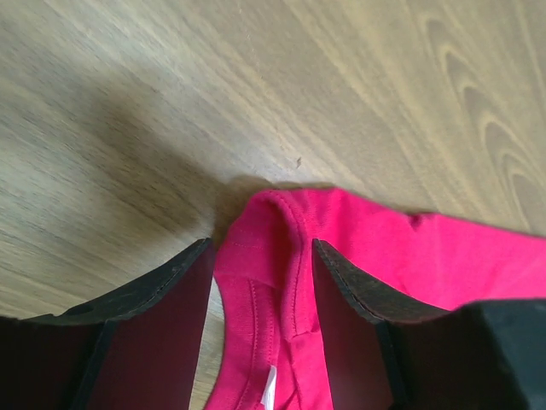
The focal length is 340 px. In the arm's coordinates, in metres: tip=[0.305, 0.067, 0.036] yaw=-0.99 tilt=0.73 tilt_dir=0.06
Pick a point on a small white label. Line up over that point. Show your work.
Small white label: at (271, 382)
Where the gripper would land: (248, 233)
Gap right in the image ~ 0.010 m
Gap up in the image ~ -0.093 m
Image right, in the arm's axes = (cos(yaw), sin(yaw)) = (cos(-0.99), sin(-0.99)) = (0.549, -0.836)
Image up, in the arm's axes = (-sin(yaw), cos(yaw)) = (0.836, 0.549)
Move = gap right * image right + gap up * image up = 0.010 * (0.549, -0.836) + (-0.093) * (0.836, 0.549) = (-0.072, -0.059) m
Target = tip + move = (0.305, 0.067) + (-0.072, -0.059) = (0.233, 0.008) m
Distance to move = sqrt((-0.072)**2 + (-0.059)**2) = 0.093 m
Already lined up (within 0.02 m)? 0.093 >= 0.02, so no
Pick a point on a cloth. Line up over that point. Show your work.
Cloth: at (448, 262)
Where the gripper would land: (248, 233)
Gap right in the image ~ 0.148 m
Gap up in the image ~ -0.046 m
Image right, in the arm's axes = (cos(yaw), sin(yaw)) = (cos(-0.99), sin(-0.99)) = (0.549, -0.836)
Image up, in the arm's axes = (-sin(yaw), cos(yaw)) = (0.836, 0.549)
Move = gap right * image right + gap up * image up = 0.148 * (0.549, -0.836) + (-0.046) * (0.836, 0.549) = (0.043, -0.149) m
Target = tip + move = (0.305, 0.067) + (0.043, -0.149) = (0.348, -0.082) m
Distance to move = sqrt(0.043**2 + (-0.149)**2) = 0.155 m
Already lined up (within 0.02 m)? 0.155 >= 0.02, so no
